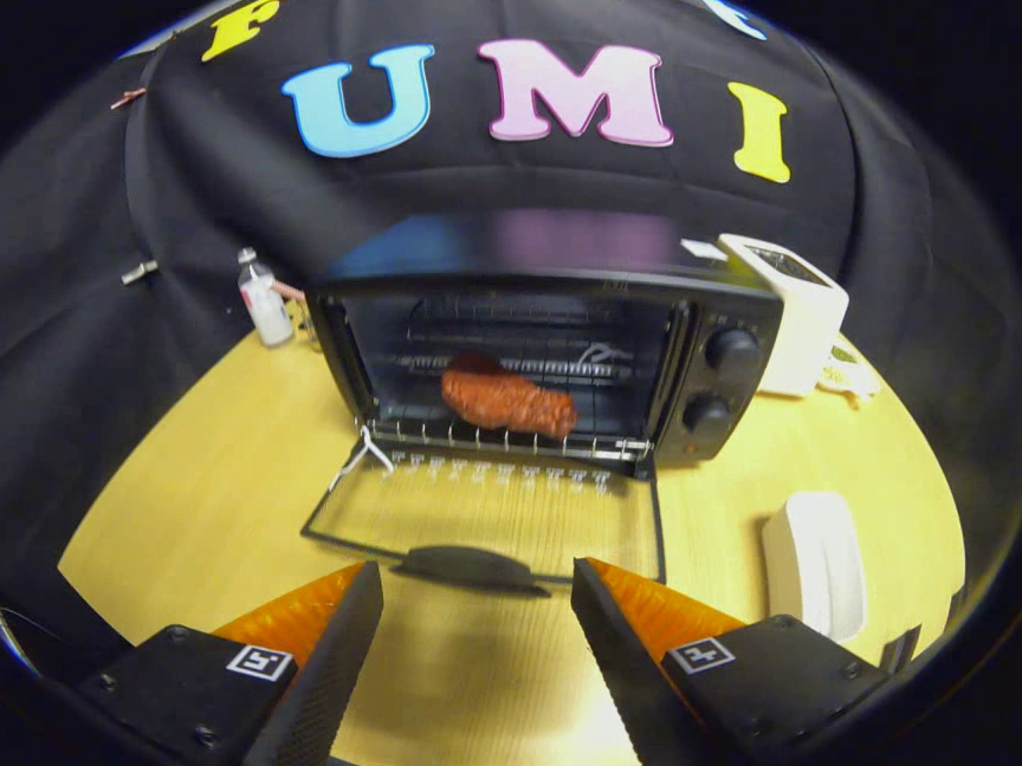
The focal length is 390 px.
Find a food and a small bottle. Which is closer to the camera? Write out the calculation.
Food: at (493, 397), depth ≈ 29.4 cm
Small bottle: at (263, 299), depth ≈ 53.5 cm
Compare the depths: 29.4 < 53.5
Closer: food
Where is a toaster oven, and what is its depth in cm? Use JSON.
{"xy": [573, 293], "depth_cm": 21.3}
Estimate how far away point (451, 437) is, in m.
0.323
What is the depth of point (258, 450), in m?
0.399
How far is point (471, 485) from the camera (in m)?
0.323
